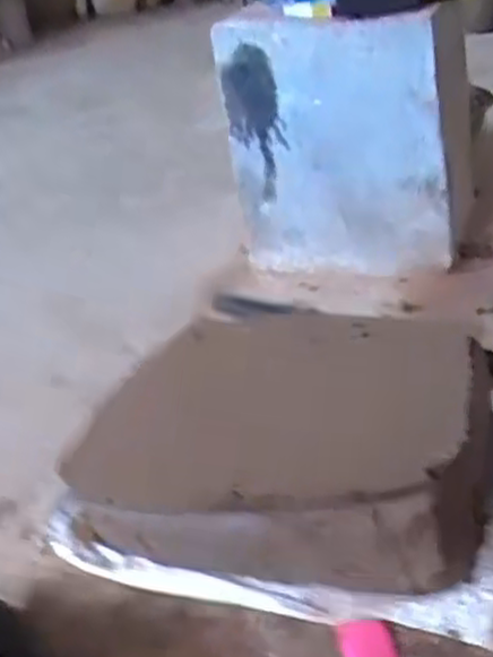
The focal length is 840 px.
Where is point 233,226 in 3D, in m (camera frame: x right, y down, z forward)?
(-0.025, -0.207, 1.759)

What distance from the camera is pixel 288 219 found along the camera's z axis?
1468 millimetres

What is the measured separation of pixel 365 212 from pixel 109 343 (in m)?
0.475

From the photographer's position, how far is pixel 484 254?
1.529 metres

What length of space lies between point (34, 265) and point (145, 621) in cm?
126.5

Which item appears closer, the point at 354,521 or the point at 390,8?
the point at 354,521

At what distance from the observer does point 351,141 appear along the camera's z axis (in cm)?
136.8

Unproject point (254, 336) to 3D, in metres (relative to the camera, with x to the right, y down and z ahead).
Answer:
(0.011, 0.011, 1.085)

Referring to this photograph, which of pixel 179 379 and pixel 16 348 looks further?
pixel 16 348

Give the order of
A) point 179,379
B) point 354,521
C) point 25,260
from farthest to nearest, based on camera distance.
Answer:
point 25,260 → point 179,379 → point 354,521

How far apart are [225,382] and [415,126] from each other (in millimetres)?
558

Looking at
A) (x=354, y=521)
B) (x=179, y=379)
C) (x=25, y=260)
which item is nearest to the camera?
(x=354, y=521)

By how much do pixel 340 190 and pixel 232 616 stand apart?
791 mm

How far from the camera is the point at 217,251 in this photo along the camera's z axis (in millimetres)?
1774

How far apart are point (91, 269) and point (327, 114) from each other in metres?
0.744

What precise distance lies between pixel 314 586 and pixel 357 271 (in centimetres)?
76.2

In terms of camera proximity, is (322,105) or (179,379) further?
(322,105)

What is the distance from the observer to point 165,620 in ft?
2.726

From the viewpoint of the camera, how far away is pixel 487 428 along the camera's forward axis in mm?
1002

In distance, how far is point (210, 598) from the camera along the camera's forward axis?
0.846 m

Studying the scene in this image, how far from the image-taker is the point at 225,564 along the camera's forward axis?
85.6 centimetres

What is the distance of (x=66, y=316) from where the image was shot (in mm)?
1395

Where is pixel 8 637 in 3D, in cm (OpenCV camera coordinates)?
(-22.2, 28.9, 79.4)
